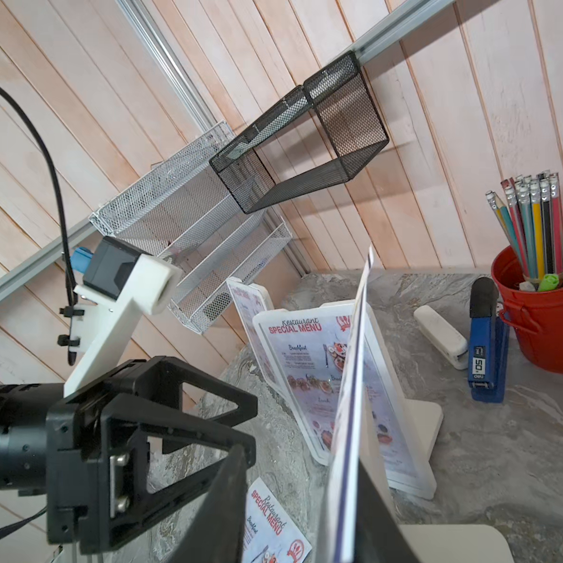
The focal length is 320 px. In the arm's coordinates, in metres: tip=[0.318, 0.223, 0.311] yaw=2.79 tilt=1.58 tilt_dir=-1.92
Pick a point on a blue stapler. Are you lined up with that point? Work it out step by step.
Blue stapler: at (484, 344)
Spot straight below the gripper: below the picture
Error right in the picture ≈ 0.112 m
Error up in the picture ≈ 0.257 m
Picture right, in the arm's axes = (cos(yaw), sin(yaw)) = (cos(2.79), sin(2.79)) = (-0.939, 0.344)
Picture up, in the arm's axes = (-sin(yaw), cos(yaw)) = (-0.344, -0.939)
Move = error right × picture right + error up × picture up = 0.112 × (-0.939, 0.344) + 0.257 × (-0.344, -0.939) = (-0.194, -0.203) m
Goal = tip + move = (0.318, 0.223) + (-0.194, -0.203) = (0.124, 0.020) m
Distance to move = √((-0.194)² + (-0.203)²) = 0.281 m
Lined up (within 0.02 m)? 0.281 ≥ 0.02, so no
